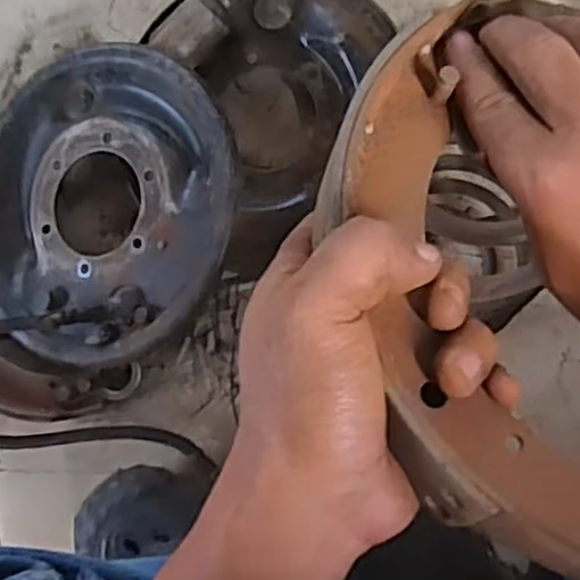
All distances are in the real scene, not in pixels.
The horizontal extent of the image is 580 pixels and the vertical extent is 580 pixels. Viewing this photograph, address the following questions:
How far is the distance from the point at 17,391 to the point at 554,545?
1.828 feet

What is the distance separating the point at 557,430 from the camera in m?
0.661

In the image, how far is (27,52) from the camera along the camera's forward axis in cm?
77.6

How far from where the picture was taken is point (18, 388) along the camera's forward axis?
27.59 inches

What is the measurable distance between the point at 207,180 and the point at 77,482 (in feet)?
0.969

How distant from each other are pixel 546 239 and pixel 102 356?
1.578ft

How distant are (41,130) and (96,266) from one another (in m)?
0.146

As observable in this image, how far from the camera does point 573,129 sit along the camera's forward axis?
0.257 metres

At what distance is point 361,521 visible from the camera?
249 mm

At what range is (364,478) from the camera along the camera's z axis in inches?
9.53

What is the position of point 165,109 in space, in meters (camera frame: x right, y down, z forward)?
(-0.105, -0.157, 0.676)

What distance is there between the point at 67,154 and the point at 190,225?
0.149 meters

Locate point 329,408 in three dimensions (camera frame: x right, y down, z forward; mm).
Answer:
(12, 34, 228)

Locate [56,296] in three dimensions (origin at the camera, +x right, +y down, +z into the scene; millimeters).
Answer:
(-199, 4, 694)

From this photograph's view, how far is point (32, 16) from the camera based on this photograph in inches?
30.86

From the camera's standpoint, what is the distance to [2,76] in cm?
77.3

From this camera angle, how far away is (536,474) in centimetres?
25.5
